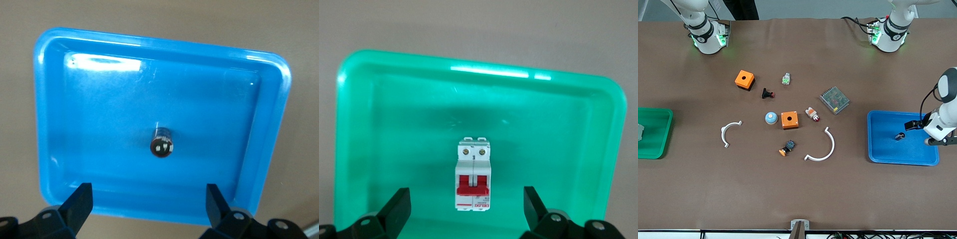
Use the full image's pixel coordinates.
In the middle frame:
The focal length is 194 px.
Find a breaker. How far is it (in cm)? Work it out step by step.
Pixel: (473, 174)
Edge pixels: (455, 173), (490, 174)
Apparent size = √((490 - 455)² + (174 - 173)²) = 35 px
Real size ≈ 3.6 cm
Distance = focal length · real size / apparent size = 194 · 3.6 / 35 = 20.0 cm
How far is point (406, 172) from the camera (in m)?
0.261
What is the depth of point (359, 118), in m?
0.237
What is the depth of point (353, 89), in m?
0.226
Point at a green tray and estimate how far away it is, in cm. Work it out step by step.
Pixel: (369, 124)
Edge pixels: (336, 139), (614, 169)
Apparent size = √((614 - 336)² + (169 - 139)²) = 280 px
Real size ≈ 33.4 cm
Distance = focal length · real size / apparent size = 194 · 33.4 / 280 = 23.1 cm
